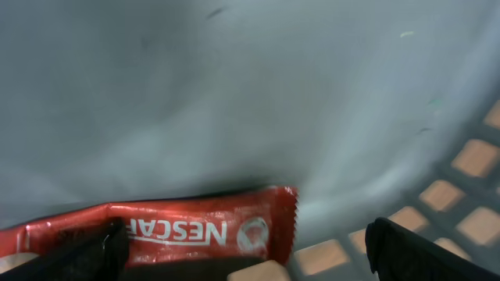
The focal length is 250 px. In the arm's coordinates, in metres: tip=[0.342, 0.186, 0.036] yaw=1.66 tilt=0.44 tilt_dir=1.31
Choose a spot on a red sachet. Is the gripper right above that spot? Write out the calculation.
Red sachet: pixel (195, 229)
Going straight down, the gripper lands at: (238, 211)
Offset right in the picture ≈ -0.017 m
Offset up in the picture ≈ -0.004 m
Picture right, in the arm's axes = (cos(yaw), sin(yaw)) = (cos(1.66), sin(1.66)) = (-0.089, 0.996)
Picture up, in the arm's axes = (-sin(yaw), cos(yaw)) = (-0.996, -0.089)
Move = offset right × picture right + offset up × picture up = -0.017 × (-0.089, 0.996) + (-0.004) × (-0.996, -0.089) = (0.005, -0.017) m
Target = tip + move = (0.342, 0.186) + (0.005, -0.017) = (0.347, 0.169) m
Distance to move = √(0.005² + (-0.017)²) = 0.018 m
Lined up (within 0.02 m)? 0.018 < 0.02, so yes
